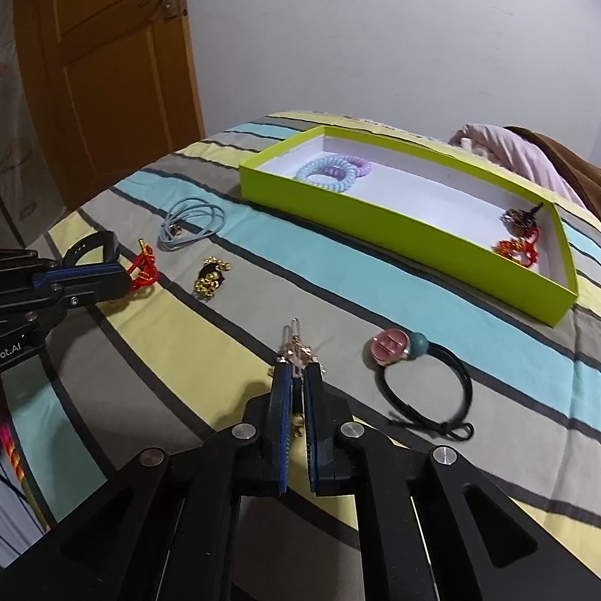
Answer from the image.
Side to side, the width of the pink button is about 2.0 centimetres.
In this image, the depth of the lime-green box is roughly 24.2 centimetres.
